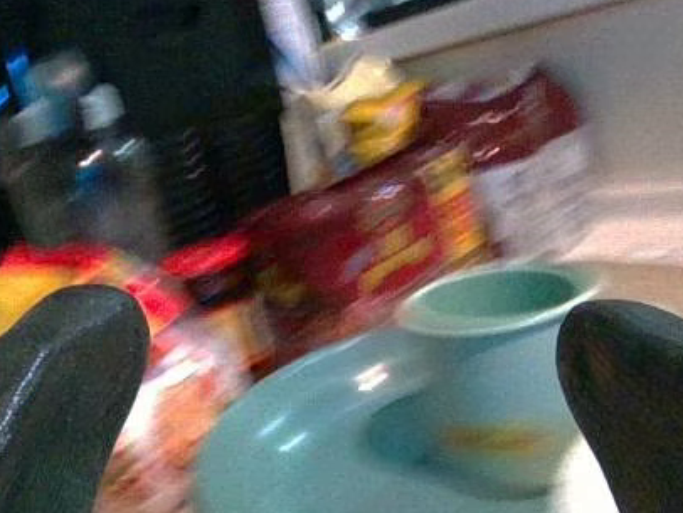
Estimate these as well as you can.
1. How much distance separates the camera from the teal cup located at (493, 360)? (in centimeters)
28.2 cm
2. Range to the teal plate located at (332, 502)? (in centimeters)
32.0 cm
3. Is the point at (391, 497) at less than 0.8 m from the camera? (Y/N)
Y
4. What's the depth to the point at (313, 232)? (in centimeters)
44.6 cm
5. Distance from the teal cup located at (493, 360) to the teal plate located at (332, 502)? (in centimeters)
10.5 cm
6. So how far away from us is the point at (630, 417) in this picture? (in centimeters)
8.6 cm
